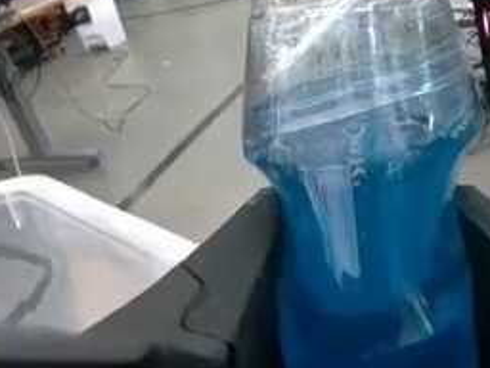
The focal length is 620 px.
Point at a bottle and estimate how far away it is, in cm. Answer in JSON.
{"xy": [362, 117], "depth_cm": 8.3}
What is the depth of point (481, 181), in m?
1.992
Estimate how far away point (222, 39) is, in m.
4.203
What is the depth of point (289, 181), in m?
0.086
